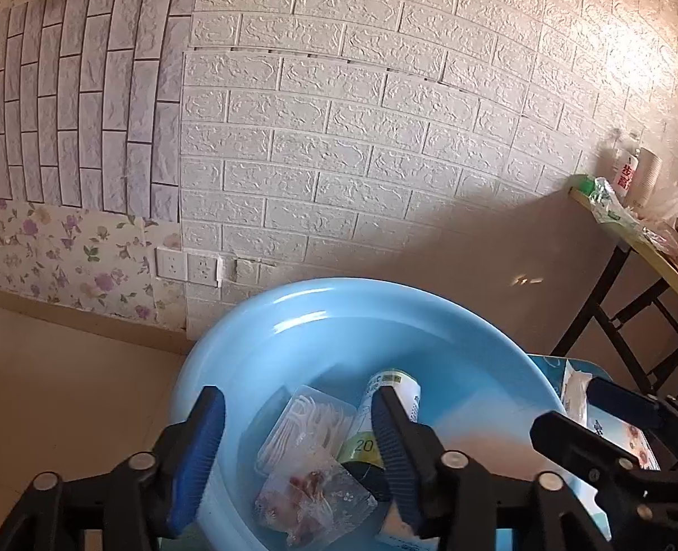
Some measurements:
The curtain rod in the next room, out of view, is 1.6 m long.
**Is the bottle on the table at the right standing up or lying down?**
The bottle is standing upright.

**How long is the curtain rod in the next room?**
1.6 m

**Distance of the green-labelled can @ x=361, y=444 relative to the light blue basin @ x=243, y=351?**
9.9 centimeters

**What's the z-distance of the green-labelled can @ x=361, y=444 from the camera?**
20.5 centimeters

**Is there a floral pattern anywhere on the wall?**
Yes, there is a floral pattern on the lower left part of the wall.

**camera to pixel x=73, y=148 distance pls**
61.0 centimeters

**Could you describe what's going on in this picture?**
Black gripper fingers with blue pads reach toward a light blue basin holding a can, a clear box of white cord-like material and a clear plastic bag. Behind it is a wall covered in white and greyish brick-patterned panels, with a floral strip at the lower left. A table with a bottle and some plastic wrapping stands on the right.

